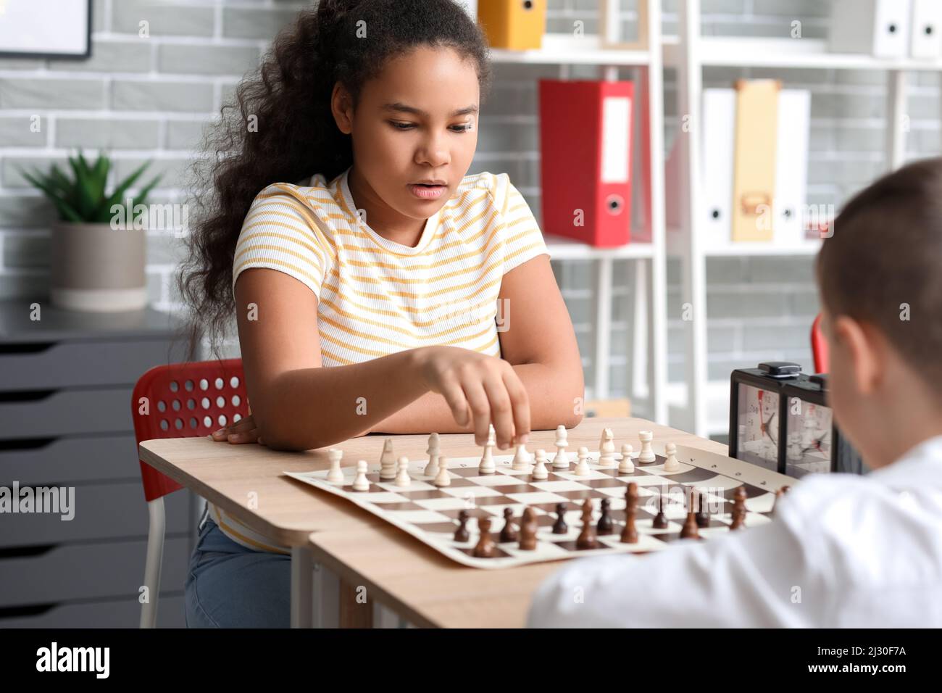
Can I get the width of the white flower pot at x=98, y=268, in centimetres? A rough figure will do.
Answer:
16 centimetres
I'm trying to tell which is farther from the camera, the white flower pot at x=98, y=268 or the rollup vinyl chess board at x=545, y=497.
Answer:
The white flower pot
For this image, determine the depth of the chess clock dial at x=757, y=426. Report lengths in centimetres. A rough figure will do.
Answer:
202 centimetres
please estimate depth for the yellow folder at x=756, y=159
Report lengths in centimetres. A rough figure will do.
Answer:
350 centimetres
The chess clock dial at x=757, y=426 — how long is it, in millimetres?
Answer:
89 millimetres
